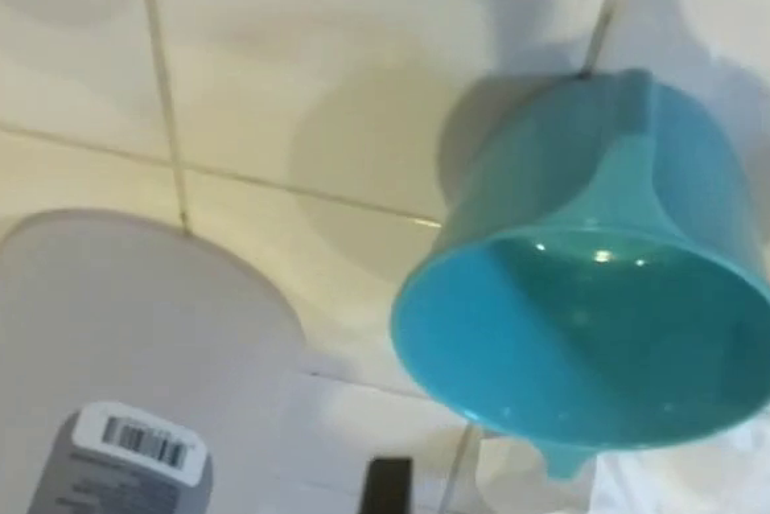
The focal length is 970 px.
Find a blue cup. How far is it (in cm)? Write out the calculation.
Location: (592, 328)
Edge pixels: (519, 110), (631, 448)
Apparent span = sqrt((631 - 519)**2 + (448 - 110)**2) = 356 px
True span ~ 9.7 cm
Depth = focal length * true span / apparent span = 970 * 9.7 / 356 = 26.4 cm
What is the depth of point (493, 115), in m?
0.259
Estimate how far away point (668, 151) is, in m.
0.213
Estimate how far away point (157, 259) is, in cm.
31.8
